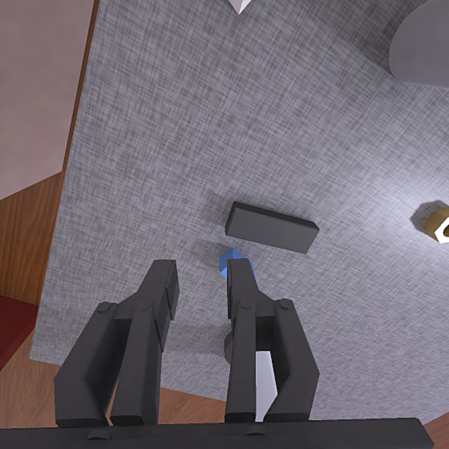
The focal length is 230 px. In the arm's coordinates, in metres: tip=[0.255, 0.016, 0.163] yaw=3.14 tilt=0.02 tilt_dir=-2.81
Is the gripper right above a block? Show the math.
Block: at (270, 228)
Spot straight below the gripper: (207, 192)
Error right in the image ≈ 0.062 m
Error up in the image ≈ -0.032 m
Image right, in the arm's axes = (cos(yaw), sin(yaw)) = (cos(3.14), sin(3.14)) = (-1.000, 0.002)
Image up, in the arm's axes = (-sin(yaw), cos(yaw)) = (-0.002, -1.000)
Move = error right × image right + error up × image up = 0.062 × (-1.000, 0.002) + (-0.032) × (-0.002, -1.000) = (-0.062, 0.032) m
Goal = tip + move = (0.255, 0.016) + (-0.062, 0.032) = (0.193, 0.048) m
Length of the move = √((-0.062)² + 0.032²) = 0.070 m
Lined up (within 0.02 m)? 0.070 ≥ 0.02, so no
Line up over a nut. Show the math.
Nut: at (438, 225)
Spot straight below the gripper: (207, 192)
Error right in the image ≈ 0.243 m
Error up in the image ≈ -0.037 m
Image right, in the arm's axes = (cos(yaw), sin(yaw)) = (cos(3.14), sin(3.14)) = (-1.000, 0.002)
Image up, in the arm's axes = (-sin(yaw), cos(yaw)) = (-0.002, -1.000)
Move = error right × image right + error up × image up = 0.243 × (-1.000, 0.002) + (-0.037) × (-0.002, -1.000) = (-0.243, 0.037) m
Goal = tip + move = (0.255, 0.016) + (-0.243, 0.037) = (0.012, 0.053) m
Length of the move = √((-0.243)² + 0.037²) = 0.246 m
Lined up before the move (within 0.02 m)? 0.246 ≥ 0.02, so no
